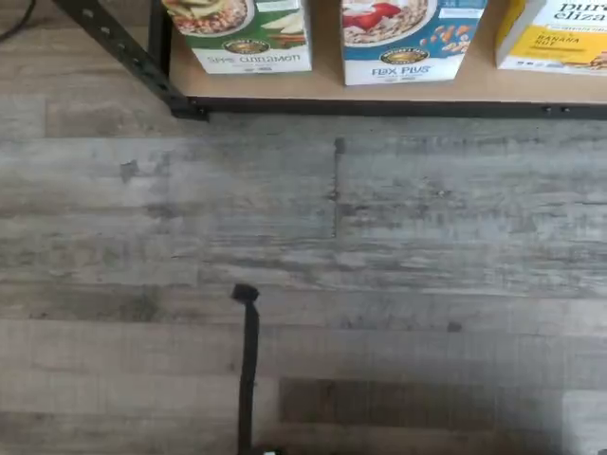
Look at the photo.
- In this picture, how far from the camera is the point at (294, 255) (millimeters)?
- About 748 mm.
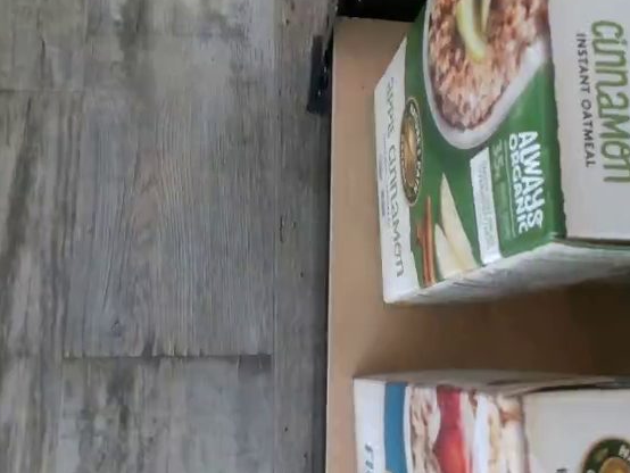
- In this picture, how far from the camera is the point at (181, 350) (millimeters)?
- About 445 mm.
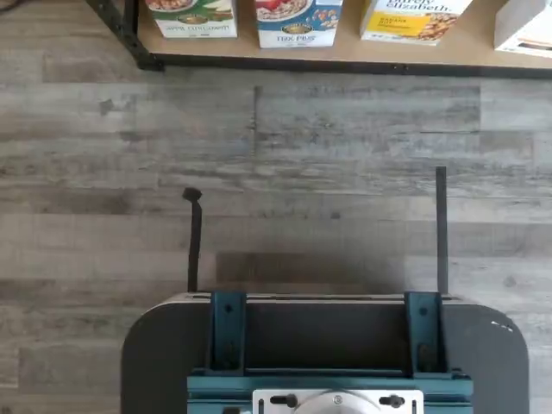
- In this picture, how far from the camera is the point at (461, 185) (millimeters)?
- About 973 mm.
